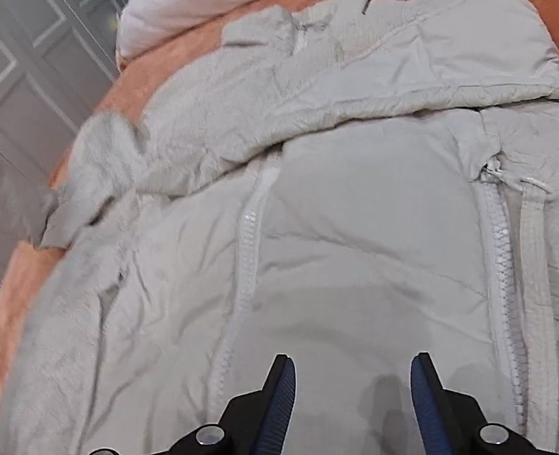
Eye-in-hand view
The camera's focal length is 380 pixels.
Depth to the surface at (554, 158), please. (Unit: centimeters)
16.4 centimeters

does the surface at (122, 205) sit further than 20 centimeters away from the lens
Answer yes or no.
Yes

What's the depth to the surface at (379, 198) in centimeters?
20.8 centimeters

